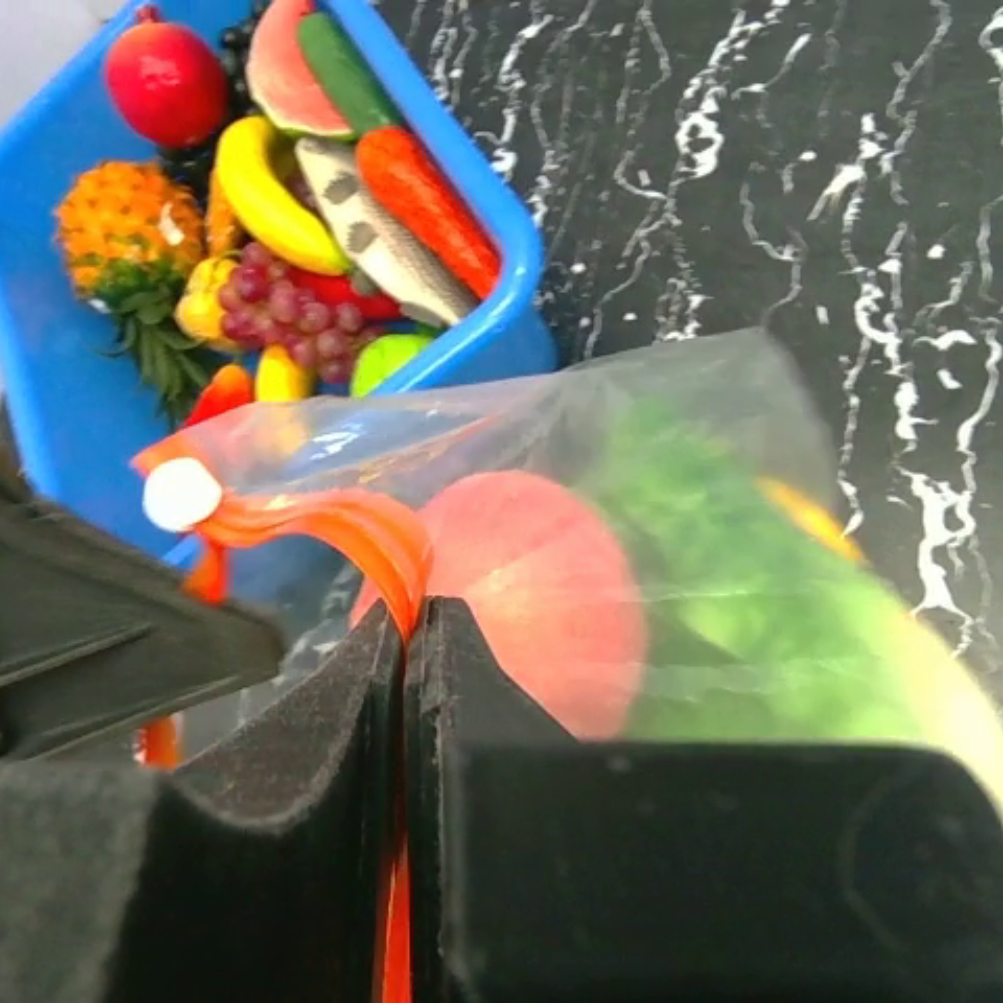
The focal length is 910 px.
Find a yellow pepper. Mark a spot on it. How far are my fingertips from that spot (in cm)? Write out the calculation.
Where the fingertips would meet: pixel (410, 615), depth ~ 14.9 cm
Yellow pepper: pixel (197, 304), depth ~ 58.1 cm
Forward = object depth - fingertip depth = 58.1 - 14.9 = 43.2 cm
Right of the fingertips ~ -16.1 cm
Down from the fingertips ~ -15.0 cm
Total distance = sqrt(forward**2 + right**2 + down**2) = sqrt(43.2**2 + (-16.1)**2 + (-15.0)**2) = 48.5 cm
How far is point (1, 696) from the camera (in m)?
0.222
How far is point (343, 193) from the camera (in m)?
0.519
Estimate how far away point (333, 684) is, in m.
0.103
